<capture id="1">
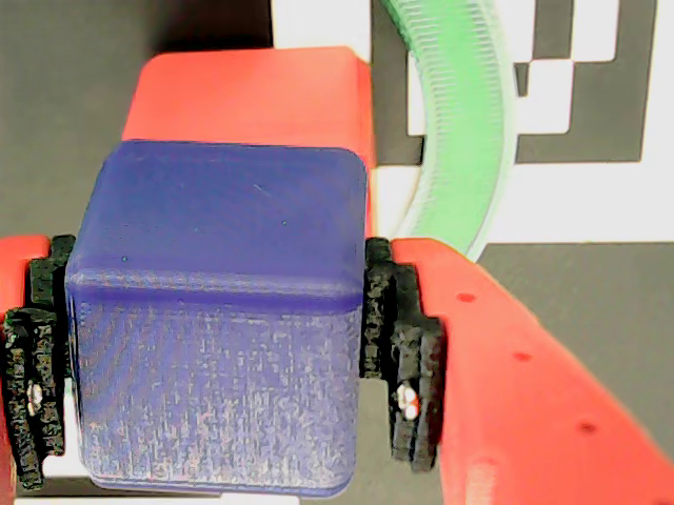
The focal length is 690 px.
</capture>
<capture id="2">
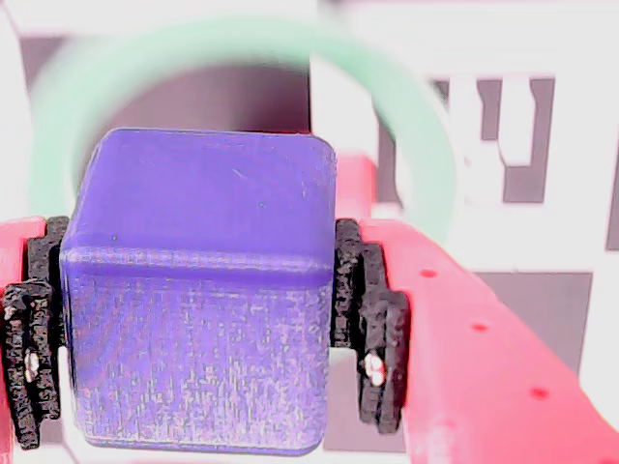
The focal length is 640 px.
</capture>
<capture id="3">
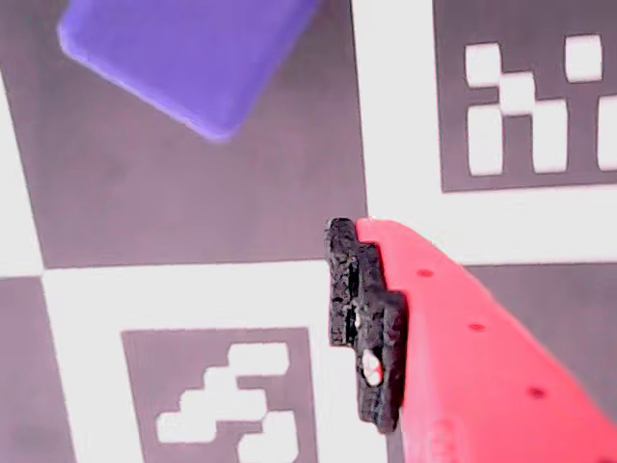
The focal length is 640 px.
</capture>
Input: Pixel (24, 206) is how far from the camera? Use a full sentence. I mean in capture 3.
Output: The distance between the camera and pixel (24, 206) comes out to 0.233 metres.
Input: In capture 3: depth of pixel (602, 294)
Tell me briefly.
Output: Pixel (602, 294) sits 0.225 metres from the camera.
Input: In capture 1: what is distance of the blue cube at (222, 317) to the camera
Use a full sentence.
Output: The camera sees the blue cube at (222, 317) at a depth of 0.096 metres.
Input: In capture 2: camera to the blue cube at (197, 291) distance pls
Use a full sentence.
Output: In camera coordinates, the blue cube at (197, 291) has a depth of 0.095 metres.
